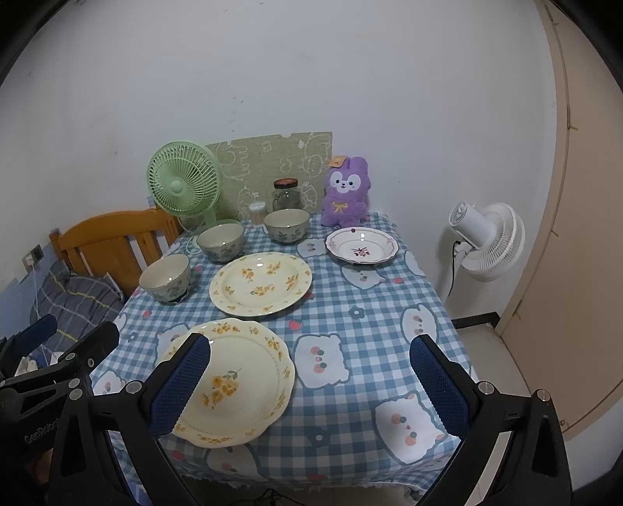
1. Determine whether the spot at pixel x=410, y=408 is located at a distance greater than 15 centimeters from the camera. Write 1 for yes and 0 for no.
1
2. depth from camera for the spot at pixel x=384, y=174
The camera is 72.8 centimeters from the spot at pixel x=384, y=174.
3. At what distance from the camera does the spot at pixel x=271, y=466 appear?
Looks like 21.1 centimeters.
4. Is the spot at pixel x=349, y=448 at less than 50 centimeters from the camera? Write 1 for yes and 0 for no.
1
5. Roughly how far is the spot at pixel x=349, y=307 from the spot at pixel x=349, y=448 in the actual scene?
approx 25.3 centimeters
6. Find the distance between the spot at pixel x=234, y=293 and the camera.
Depth: 47.1 centimeters.
